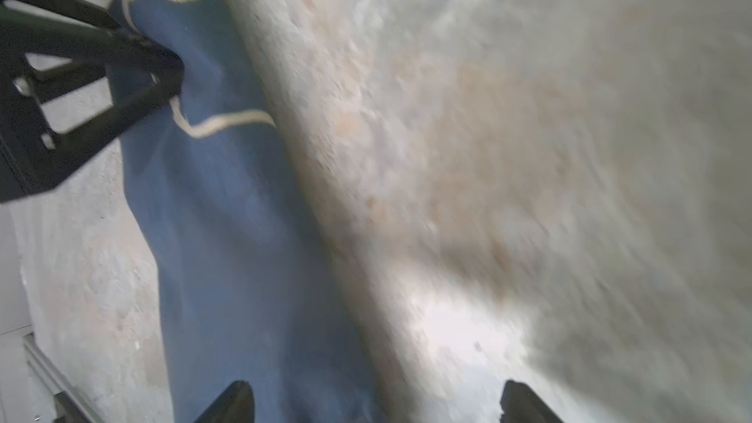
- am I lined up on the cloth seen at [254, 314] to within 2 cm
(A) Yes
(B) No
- B
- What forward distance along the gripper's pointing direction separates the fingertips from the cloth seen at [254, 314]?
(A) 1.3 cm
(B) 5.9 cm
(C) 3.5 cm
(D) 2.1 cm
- C
